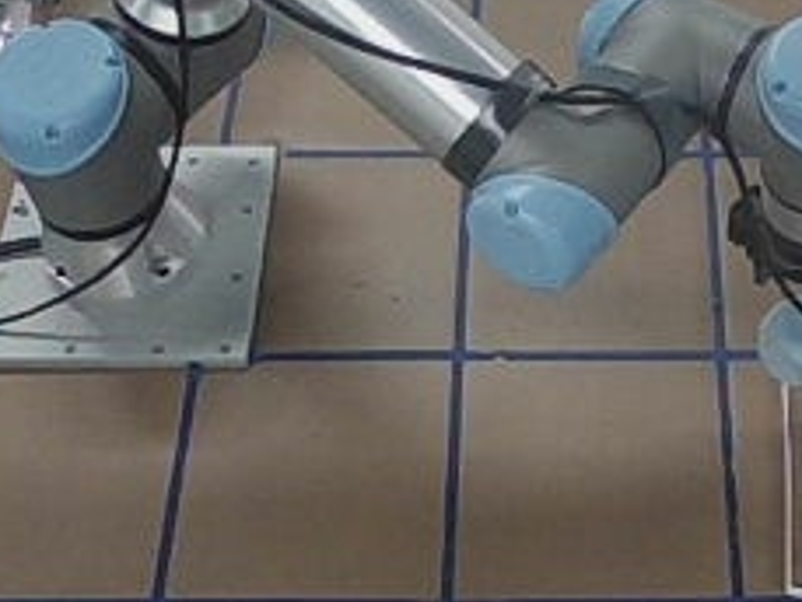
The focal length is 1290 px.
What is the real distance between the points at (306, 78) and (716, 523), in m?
0.647
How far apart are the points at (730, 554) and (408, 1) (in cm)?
55.5
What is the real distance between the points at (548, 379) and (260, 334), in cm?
26.9
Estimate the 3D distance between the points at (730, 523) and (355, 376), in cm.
36.3
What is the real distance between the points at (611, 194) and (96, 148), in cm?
52.3
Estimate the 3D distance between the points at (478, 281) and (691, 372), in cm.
22.2
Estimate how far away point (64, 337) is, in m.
1.178
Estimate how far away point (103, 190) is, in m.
1.077
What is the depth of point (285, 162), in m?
1.291
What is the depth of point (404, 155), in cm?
129.8
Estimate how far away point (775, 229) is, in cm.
85.5
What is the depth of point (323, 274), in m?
1.226
